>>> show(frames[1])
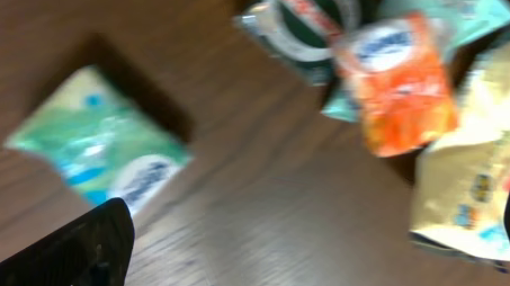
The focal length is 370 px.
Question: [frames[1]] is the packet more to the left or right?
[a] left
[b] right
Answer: [a]

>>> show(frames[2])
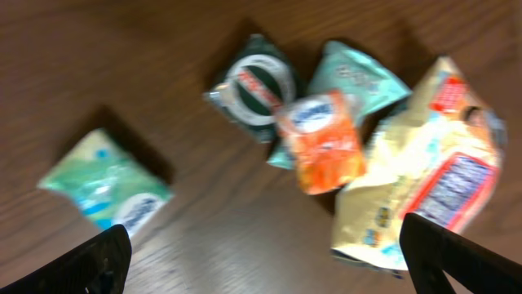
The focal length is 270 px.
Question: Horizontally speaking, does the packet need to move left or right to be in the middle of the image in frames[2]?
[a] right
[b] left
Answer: [a]

